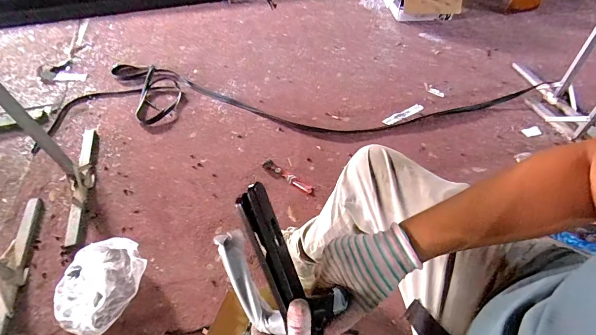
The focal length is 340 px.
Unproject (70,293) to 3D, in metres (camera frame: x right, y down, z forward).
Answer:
(-0.708, 0.393, 1.066)

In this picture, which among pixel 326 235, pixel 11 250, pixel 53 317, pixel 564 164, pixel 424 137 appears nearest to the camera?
pixel 564 164

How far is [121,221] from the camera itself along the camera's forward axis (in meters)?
1.27

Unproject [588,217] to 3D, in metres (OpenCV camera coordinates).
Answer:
(0.319, 0.054, 0.368)

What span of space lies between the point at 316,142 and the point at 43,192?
1.15 meters

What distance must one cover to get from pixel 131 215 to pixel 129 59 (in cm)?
124.3

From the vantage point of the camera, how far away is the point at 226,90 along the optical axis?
1839 mm

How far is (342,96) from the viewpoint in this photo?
176.0 cm

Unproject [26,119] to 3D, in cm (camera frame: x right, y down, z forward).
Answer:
(-89.0, -15.6, 113.0)

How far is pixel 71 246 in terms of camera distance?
1.22 metres

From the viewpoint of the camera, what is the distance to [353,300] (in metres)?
0.38

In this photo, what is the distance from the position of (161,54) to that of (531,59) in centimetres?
225.5

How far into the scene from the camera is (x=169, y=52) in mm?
2145

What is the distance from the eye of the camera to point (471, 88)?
1.83m

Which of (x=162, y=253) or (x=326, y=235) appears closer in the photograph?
(x=326, y=235)

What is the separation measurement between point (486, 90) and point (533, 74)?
371 millimetres

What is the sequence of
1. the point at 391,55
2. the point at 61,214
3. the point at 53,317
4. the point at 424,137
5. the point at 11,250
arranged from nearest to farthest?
the point at 53,317 < the point at 11,250 < the point at 61,214 < the point at 424,137 < the point at 391,55

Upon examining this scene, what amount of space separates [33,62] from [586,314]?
275.0cm

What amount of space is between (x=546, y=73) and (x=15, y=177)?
274.4 cm

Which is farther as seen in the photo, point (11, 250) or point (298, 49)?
point (298, 49)

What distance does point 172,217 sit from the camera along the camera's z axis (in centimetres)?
127.0

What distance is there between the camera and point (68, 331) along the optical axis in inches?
39.76

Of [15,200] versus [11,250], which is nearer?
[11,250]
